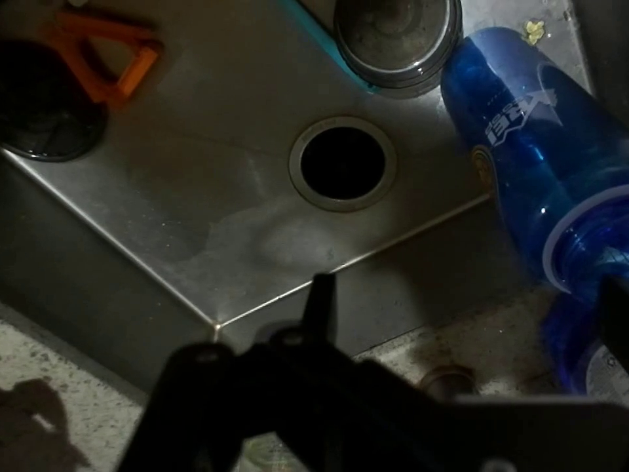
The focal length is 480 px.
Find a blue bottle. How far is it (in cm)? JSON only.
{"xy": [593, 198], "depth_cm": 23.4}
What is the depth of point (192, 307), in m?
0.60
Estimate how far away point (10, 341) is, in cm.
39.6
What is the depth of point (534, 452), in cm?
8.2
